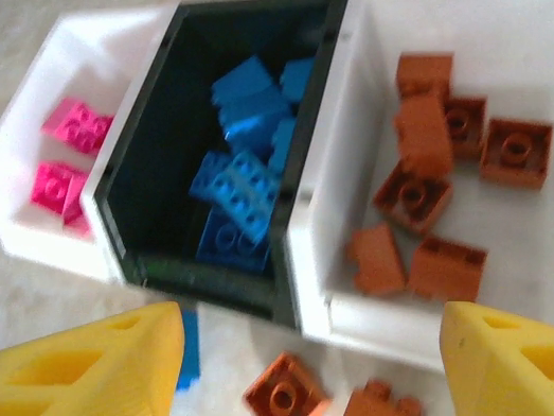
Input: pointing line of jaws within 3.1 centimetres of the blue brick at (249, 79)
(yes/no)
Output: No.
Input: Need the left-right offset of the orange-brown lego at (515, 156) wrt the fingertips. [centimeters] Roughly is fine. Digits only. Use signs: + is right.
Output: 11
Input: The orange-brown brick at (426, 148): nearer than 5 centimetres to the end effector's fingertips? (yes/no)
Output: No.
Input: What's the depth of the orange-brown lego at (515, 156) in this frame? [centimeters] Roughly is fine. Digits only.
Output: 22
Input: how far is the blue brick at (249, 79) in front of gripper along the direction its pointing
[centimeters] Roughly is fine. Digits only.
Output: 22
